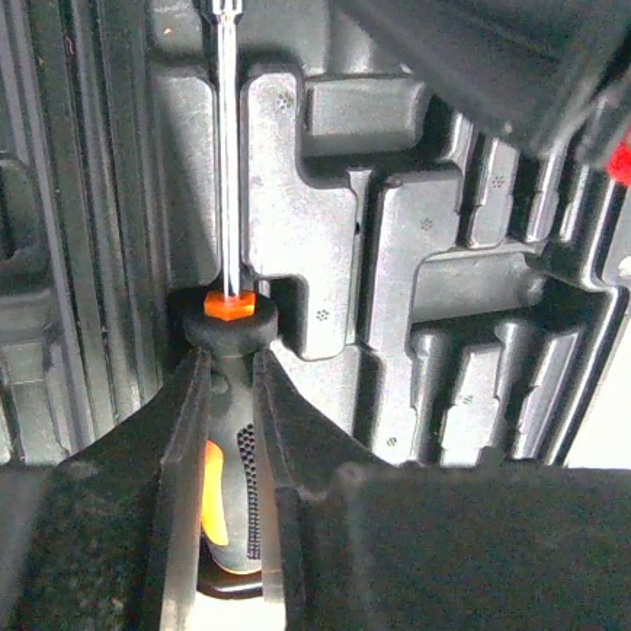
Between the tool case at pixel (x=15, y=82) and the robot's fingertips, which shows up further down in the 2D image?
the robot's fingertips
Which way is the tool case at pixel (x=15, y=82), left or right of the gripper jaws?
left
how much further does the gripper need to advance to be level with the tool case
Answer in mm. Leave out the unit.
16
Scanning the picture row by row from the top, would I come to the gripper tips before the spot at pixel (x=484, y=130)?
no
